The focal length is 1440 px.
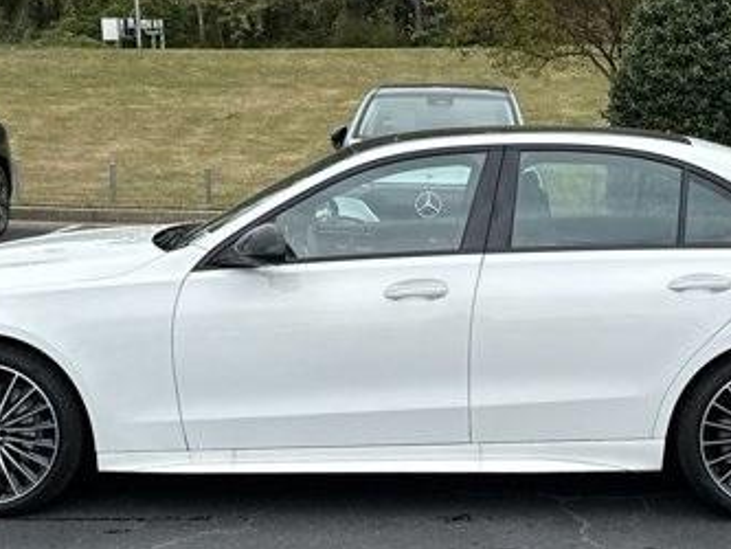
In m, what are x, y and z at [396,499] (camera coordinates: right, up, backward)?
(0.12, -0.88, -5.61)

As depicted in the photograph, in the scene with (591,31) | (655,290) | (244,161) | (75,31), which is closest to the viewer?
(655,290)

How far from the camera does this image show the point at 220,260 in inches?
209

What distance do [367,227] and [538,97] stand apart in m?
24.6

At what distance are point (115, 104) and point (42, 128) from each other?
12.7ft

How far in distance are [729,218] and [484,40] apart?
12064 millimetres

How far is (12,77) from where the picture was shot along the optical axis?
3396cm

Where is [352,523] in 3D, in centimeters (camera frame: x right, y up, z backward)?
(-5, -92, -534)

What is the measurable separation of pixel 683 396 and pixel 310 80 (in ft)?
96.6

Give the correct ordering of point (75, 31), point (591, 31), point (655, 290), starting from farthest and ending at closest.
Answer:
point (75, 31), point (591, 31), point (655, 290)

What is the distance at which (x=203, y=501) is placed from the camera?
5.63 meters

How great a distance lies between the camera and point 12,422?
5395 millimetres

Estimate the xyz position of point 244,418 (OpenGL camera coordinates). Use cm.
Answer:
(-44, -53, -528)

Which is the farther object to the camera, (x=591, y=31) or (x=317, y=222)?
(x=591, y=31)

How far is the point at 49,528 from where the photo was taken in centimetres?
533

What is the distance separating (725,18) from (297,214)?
795 cm

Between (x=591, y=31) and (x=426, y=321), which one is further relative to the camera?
(x=591, y=31)

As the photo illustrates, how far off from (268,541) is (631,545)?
4.24 feet

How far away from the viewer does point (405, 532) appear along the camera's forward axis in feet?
17.2

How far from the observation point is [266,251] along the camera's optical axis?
5.23 metres

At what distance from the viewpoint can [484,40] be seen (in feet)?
56.3

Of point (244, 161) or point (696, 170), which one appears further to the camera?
point (244, 161)

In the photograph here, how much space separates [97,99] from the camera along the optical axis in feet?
97.8
